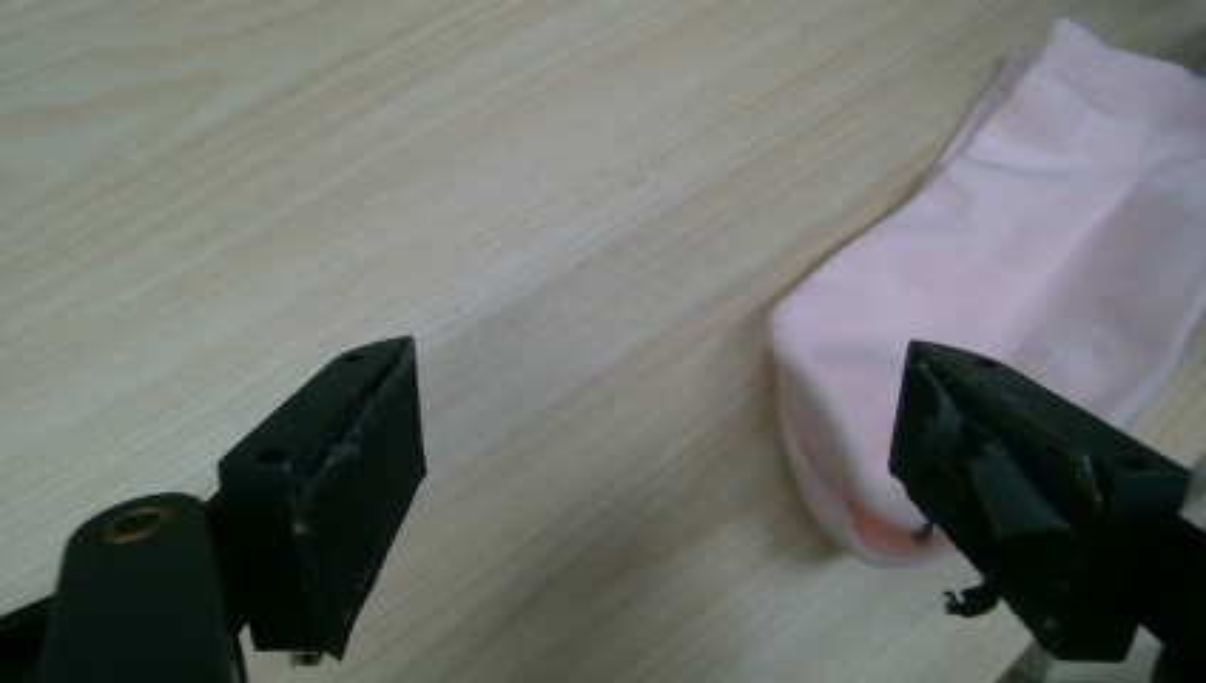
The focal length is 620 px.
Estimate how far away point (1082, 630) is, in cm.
6.4
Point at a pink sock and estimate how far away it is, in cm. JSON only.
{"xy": [1031, 266], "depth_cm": 17.2}
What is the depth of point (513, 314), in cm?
15.5
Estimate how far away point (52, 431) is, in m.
0.139
